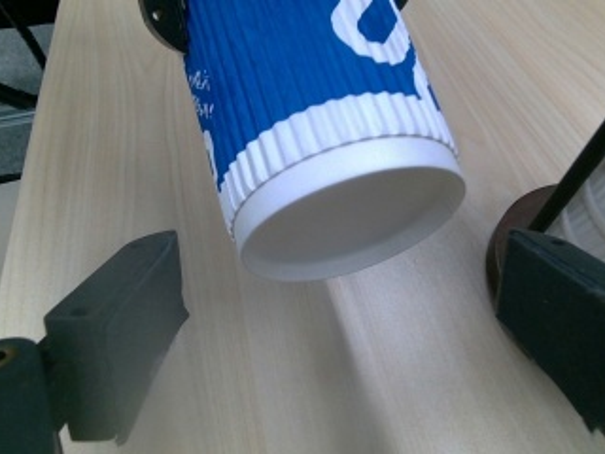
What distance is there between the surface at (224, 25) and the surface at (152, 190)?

5.5 in

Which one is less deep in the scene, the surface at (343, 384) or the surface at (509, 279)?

the surface at (509, 279)

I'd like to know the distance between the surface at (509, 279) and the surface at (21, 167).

48.7 in

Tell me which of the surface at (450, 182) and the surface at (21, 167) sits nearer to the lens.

the surface at (450, 182)

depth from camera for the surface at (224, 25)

3.8 in

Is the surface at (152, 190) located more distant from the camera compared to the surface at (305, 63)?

yes

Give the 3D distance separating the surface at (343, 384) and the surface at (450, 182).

4.0 in

